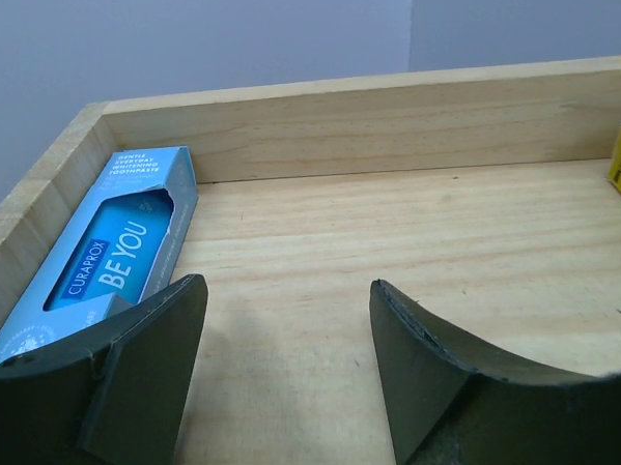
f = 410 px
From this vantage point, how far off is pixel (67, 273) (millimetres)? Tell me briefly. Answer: In camera coordinates, pixel (67, 273) has a depth of 152 millimetres.
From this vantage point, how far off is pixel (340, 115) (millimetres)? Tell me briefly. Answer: In camera coordinates, pixel (340, 115) has a depth of 206 millimetres.
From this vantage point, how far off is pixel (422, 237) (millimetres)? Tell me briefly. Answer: In camera coordinates, pixel (422, 237) has a depth of 192 millimetres.
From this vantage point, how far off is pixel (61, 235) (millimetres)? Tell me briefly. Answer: In camera coordinates, pixel (61, 235) has a depth of 166 millimetres.
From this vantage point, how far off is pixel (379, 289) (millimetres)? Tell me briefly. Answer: In camera coordinates, pixel (379, 289) has a depth of 135 millimetres.
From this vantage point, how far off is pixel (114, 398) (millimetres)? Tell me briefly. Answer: In camera coordinates, pixel (114, 398) has a depth of 78 millimetres.
